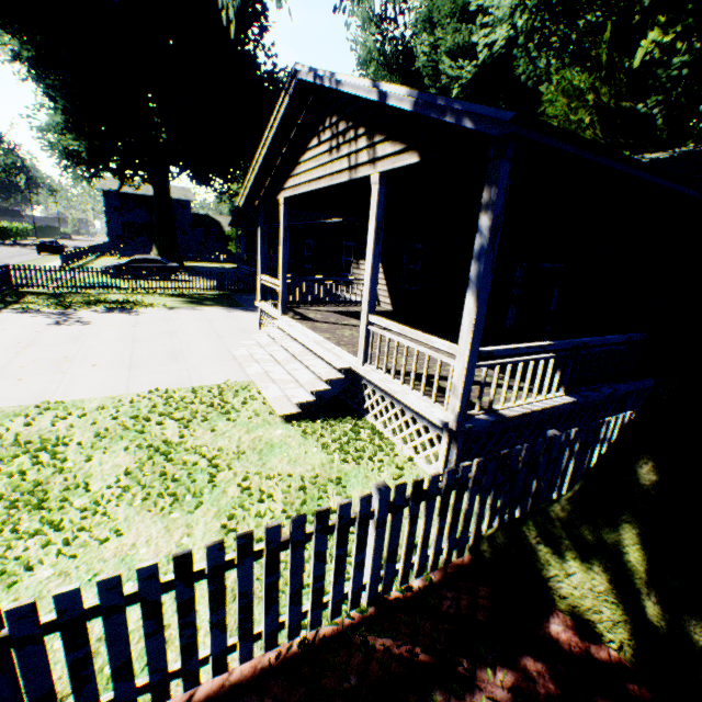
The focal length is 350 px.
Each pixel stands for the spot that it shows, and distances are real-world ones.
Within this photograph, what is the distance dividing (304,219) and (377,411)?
575 inches

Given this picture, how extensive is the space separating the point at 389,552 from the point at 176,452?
3.74 meters

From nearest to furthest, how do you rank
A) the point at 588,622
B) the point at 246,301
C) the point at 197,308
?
the point at 588,622, the point at 197,308, the point at 246,301

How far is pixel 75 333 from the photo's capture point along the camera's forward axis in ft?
36.3

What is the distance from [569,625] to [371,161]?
6.69 metres

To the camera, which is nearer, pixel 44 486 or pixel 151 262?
pixel 44 486

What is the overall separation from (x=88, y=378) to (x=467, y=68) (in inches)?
1501

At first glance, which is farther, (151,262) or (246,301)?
(151,262)

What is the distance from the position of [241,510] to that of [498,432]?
3876mm

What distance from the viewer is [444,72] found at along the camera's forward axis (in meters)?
36.3

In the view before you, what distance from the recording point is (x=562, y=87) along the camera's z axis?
1386 centimetres

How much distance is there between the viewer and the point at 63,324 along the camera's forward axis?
12.1 meters

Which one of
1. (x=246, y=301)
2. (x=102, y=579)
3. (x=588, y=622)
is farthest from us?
(x=246, y=301)

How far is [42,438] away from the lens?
18.0 ft

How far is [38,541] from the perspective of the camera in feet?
12.2

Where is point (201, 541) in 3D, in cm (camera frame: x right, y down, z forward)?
(-166, 211, 389)

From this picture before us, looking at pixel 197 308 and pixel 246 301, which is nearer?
pixel 197 308

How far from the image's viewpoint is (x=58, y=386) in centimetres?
736

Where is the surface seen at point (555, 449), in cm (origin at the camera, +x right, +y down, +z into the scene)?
(246, 118, 422)

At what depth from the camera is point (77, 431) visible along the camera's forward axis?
228 inches

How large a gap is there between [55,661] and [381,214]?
6511 mm

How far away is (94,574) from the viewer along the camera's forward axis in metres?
3.42

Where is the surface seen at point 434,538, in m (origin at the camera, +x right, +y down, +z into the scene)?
(0.84, 1.88, 3.52)
